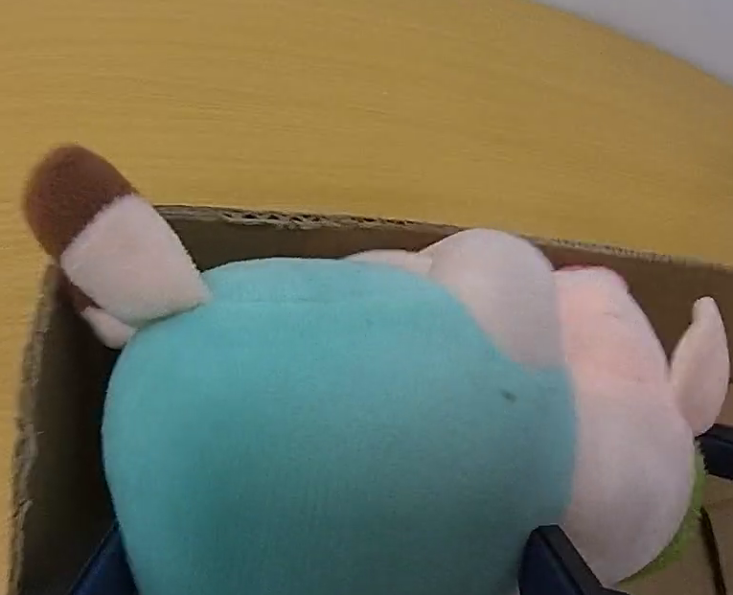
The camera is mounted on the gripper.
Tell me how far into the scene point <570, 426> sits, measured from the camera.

115 mm.

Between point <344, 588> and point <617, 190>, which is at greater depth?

Point <617, 190>.

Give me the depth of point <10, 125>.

261 mm.

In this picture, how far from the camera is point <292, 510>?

93 mm.

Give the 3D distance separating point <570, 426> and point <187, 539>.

79 mm.

